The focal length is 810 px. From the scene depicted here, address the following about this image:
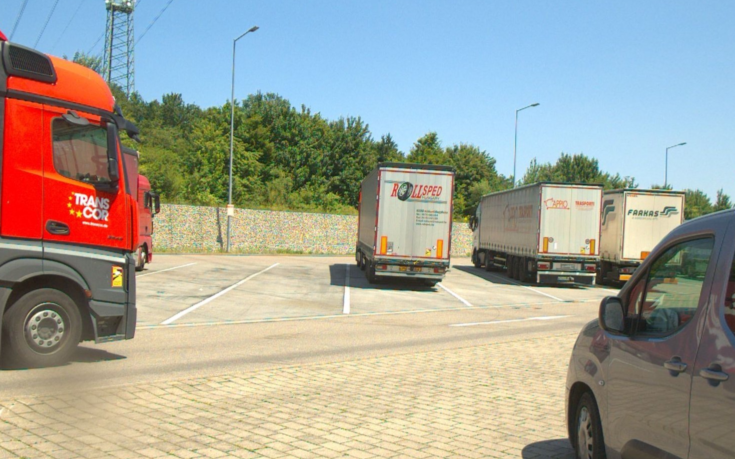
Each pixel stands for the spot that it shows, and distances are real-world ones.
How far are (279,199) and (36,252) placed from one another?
1779 inches

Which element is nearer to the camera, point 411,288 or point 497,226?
point 411,288

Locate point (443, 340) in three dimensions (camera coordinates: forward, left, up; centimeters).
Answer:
(1315, -123, -173)

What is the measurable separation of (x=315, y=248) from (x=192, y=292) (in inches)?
1232

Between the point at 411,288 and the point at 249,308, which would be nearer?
the point at 249,308

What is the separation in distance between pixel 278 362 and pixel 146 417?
3.82 meters

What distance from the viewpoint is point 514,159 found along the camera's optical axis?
6937 cm

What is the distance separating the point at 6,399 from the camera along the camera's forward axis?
24.8ft

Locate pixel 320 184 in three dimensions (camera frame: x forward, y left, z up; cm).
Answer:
(5966, 349, 318)

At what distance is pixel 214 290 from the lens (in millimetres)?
23225

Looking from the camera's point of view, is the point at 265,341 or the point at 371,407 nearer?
the point at 371,407

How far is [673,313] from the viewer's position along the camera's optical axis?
4.49 meters

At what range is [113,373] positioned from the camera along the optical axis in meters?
9.12

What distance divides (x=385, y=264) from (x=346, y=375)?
65.3ft

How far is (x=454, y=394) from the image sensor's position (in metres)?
7.84

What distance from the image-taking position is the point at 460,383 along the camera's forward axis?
8426mm

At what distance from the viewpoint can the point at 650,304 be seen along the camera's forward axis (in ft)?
15.0

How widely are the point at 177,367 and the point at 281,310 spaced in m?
9.14

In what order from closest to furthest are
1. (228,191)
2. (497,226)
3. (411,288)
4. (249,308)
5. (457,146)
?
(249,308) < (411,288) < (497,226) < (228,191) < (457,146)

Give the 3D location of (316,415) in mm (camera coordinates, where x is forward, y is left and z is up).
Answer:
(6674, 423, -1473)

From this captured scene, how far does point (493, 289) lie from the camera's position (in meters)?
29.1

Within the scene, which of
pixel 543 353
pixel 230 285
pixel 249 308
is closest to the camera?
pixel 543 353

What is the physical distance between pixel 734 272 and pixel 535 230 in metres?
29.1
